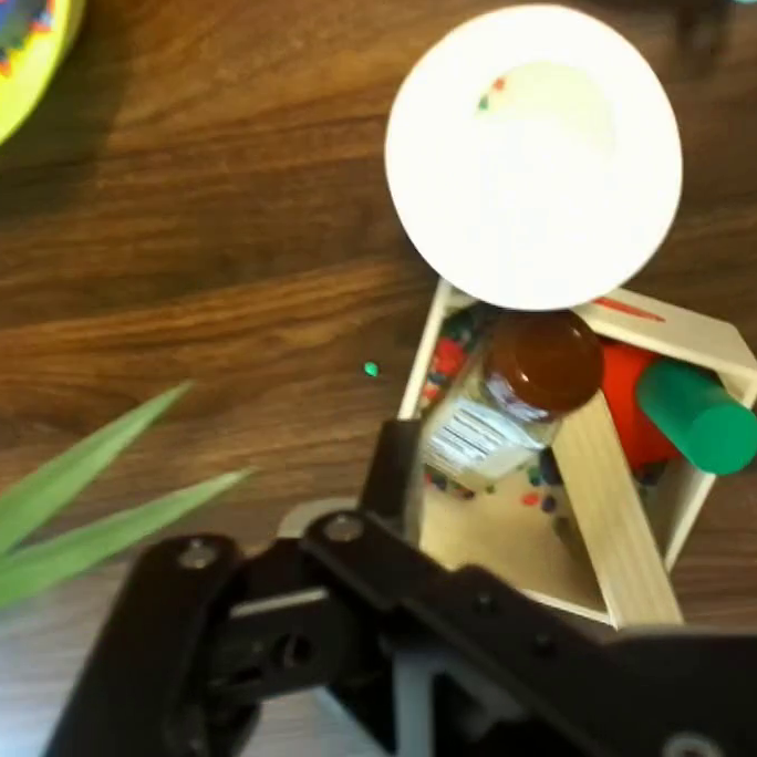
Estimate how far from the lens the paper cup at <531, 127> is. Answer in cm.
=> approximately 24.6 centimetres
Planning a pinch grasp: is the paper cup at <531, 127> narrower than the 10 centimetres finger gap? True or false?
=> true
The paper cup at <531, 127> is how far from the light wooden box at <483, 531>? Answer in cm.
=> approximately 20.1 centimetres
